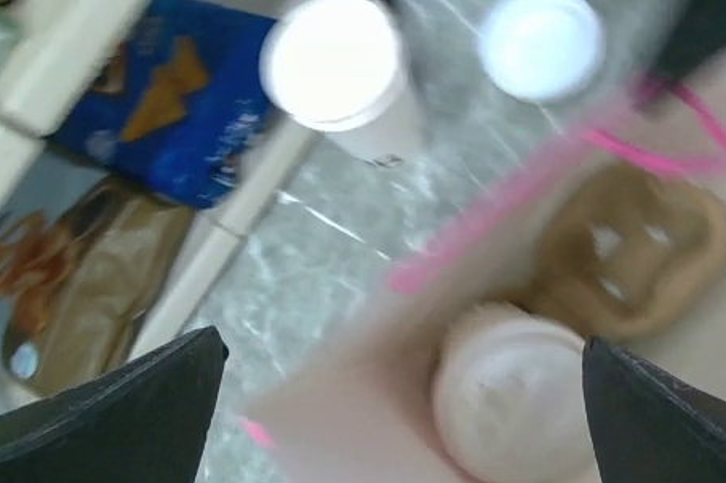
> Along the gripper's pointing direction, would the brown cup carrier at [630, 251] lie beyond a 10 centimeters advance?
yes
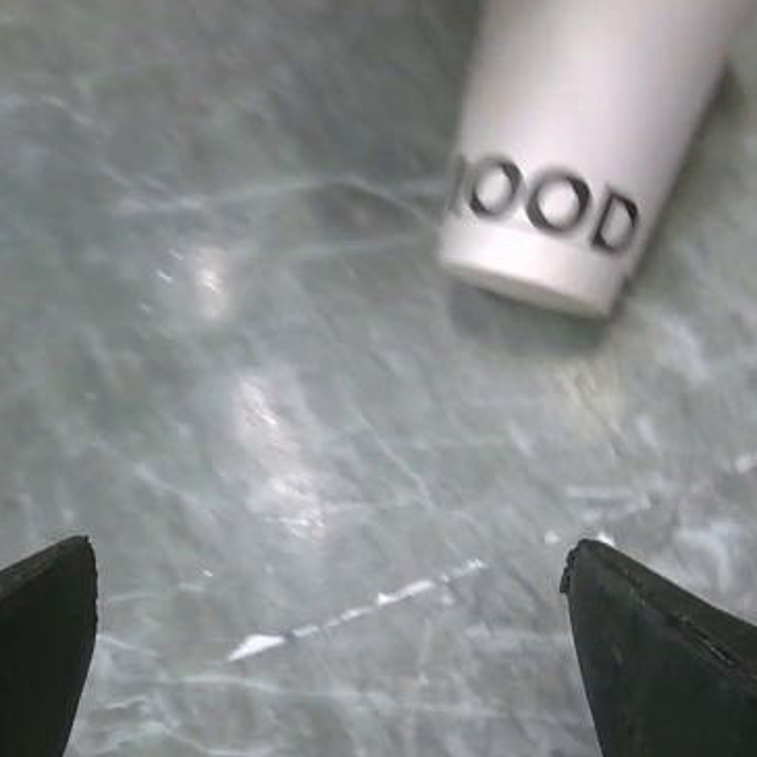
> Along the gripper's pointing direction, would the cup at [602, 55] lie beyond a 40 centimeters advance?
no
